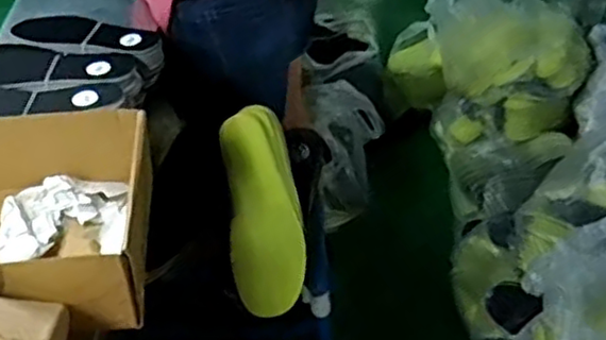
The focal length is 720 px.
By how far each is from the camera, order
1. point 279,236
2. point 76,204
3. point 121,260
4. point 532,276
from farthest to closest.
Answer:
point 532,276 → point 279,236 → point 76,204 → point 121,260

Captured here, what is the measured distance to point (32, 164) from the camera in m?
0.779

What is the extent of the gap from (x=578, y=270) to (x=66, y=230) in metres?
0.766

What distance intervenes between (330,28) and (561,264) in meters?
1.092

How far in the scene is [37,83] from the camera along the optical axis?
80.1 cm

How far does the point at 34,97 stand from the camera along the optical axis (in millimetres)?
774

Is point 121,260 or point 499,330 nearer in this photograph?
point 121,260

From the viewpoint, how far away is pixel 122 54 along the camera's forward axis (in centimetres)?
91.2

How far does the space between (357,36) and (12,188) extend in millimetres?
1344

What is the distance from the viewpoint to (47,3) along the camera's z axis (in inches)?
45.42

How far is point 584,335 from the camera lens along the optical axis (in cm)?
95.6

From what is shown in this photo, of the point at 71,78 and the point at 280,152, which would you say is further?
the point at 280,152

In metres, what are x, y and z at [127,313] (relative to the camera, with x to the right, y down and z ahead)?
(-0.156, 0.127, 0.625)

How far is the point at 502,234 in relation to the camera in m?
1.534

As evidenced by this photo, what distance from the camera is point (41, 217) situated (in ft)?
2.387

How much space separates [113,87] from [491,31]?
113.1 cm

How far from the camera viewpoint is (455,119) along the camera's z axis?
1780 mm

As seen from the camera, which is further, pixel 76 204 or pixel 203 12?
pixel 203 12

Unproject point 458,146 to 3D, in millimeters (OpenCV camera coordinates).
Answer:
(375, -56, 1785)

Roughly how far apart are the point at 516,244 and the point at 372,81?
0.712 metres

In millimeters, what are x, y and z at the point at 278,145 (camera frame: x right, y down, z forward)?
(-38, -36, 1061)

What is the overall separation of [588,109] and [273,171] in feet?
3.078

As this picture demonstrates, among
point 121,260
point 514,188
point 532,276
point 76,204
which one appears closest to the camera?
point 121,260
